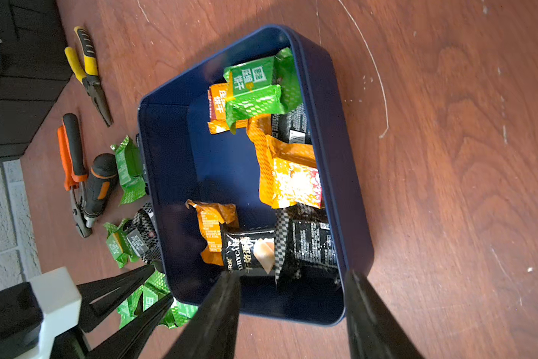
Is the black packet at column 249, row 258 located right of the jaws in this frame?
A. No
B. Yes
A.

What is the depth of the navy storage box at column 198, row 165 relative to the green packet at column 261, row 80, as seen from the camera: farther or closer?
A. farther
B. closer
A.

right or left: gripper position relative to the green packet at column 261, row 80 in the photo?
A. left
B. right
B.

To reach the navy storage box at column 198, row 165 in this image, which way should the green packet at column 261, row 80 go vertically?
A. up
B. down
B.

Hey, the gripper's getting a bit close to the navy storage box at column 198, row 165 — which way should it scoot sideways to back off?
A. left
B. right
B.

Which direction in the image, down or up, should the black packet at column 249, row 258 be moved toward the green packet at column 261, row 80?
A. down
B. up
B.

Will the fingertips go beyond the black packet at column 249, row 258 if the gripper is pushed forward 5 cm?
A. Yes
B. No
B.

